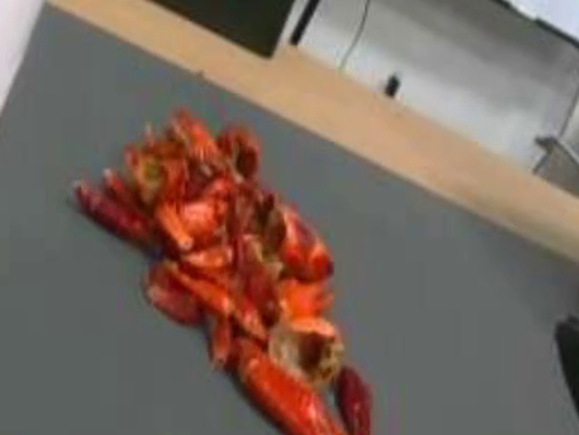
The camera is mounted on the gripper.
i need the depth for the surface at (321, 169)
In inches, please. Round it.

22

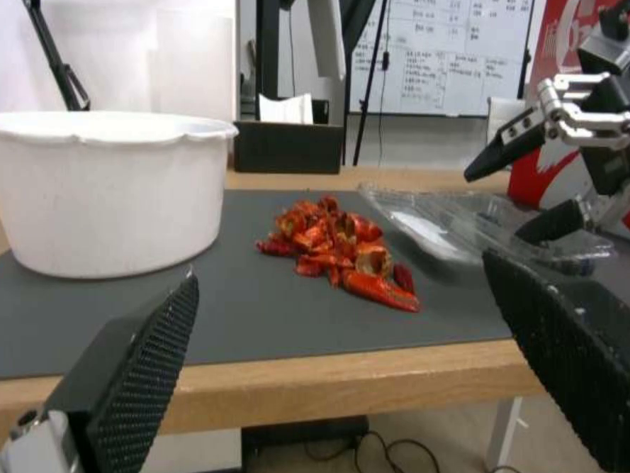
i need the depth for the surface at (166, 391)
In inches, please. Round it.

4

